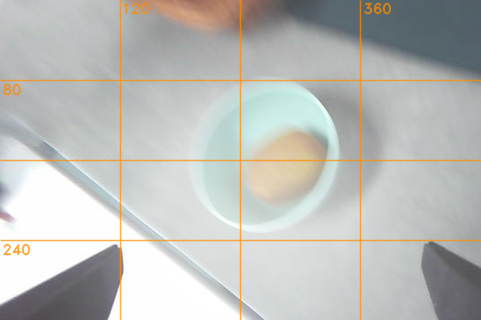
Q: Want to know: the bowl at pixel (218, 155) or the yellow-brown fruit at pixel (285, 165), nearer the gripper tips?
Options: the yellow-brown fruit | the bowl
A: the yellow-brown fruit
